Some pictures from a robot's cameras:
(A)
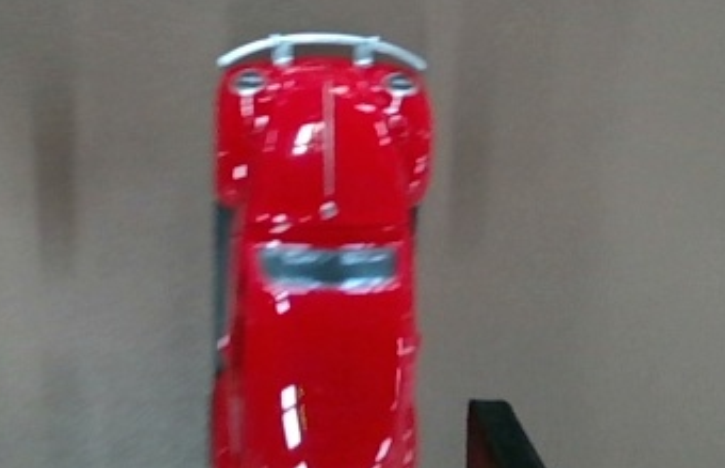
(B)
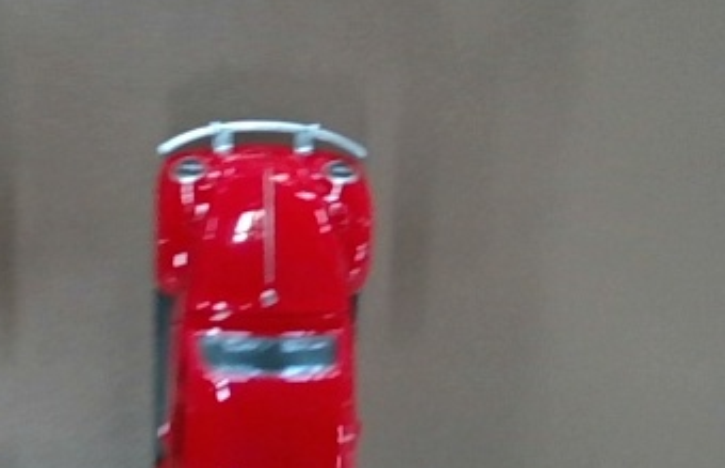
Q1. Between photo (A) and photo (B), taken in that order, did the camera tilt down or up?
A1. up

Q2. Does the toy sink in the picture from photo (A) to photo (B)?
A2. yes

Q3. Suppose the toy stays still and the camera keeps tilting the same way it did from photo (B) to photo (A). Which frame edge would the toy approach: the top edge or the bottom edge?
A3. the top edge

